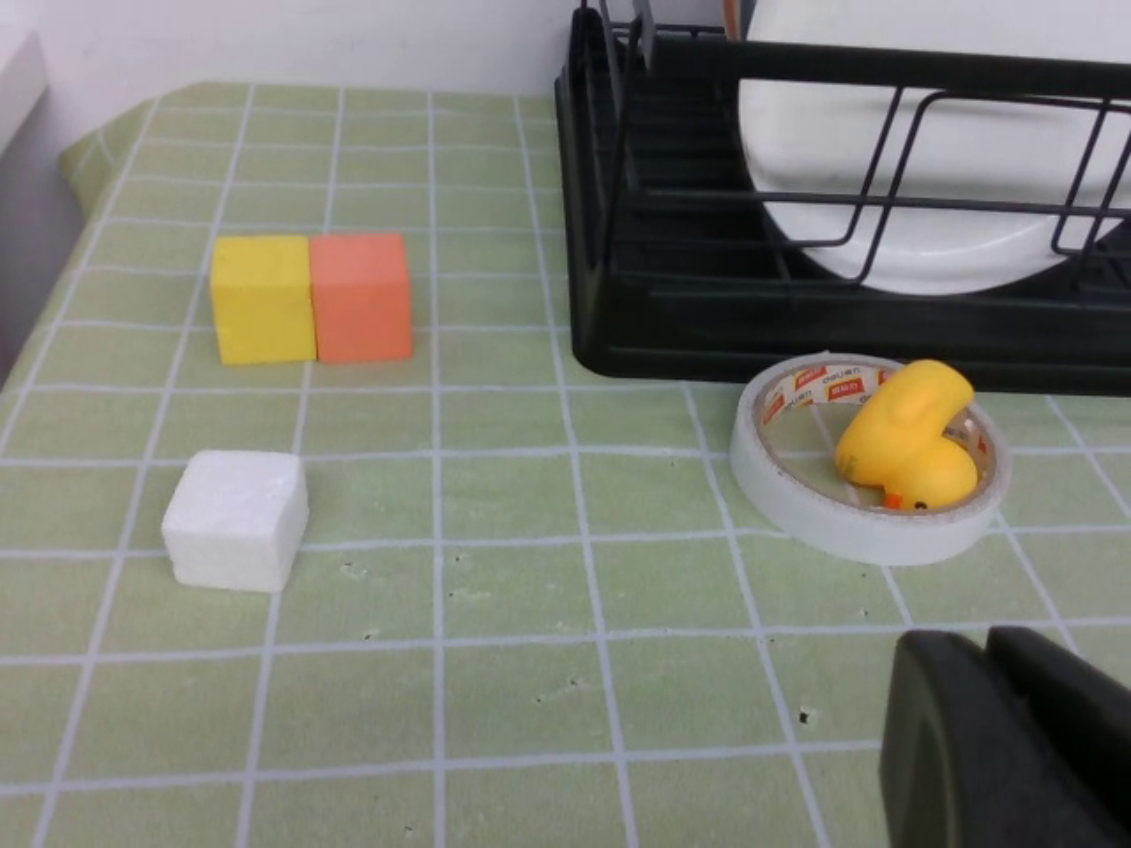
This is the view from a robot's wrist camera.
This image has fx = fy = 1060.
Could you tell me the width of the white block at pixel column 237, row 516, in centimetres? Roughly 4.4 centimetres.
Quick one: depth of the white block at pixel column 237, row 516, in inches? Roughly 13.0 inches.
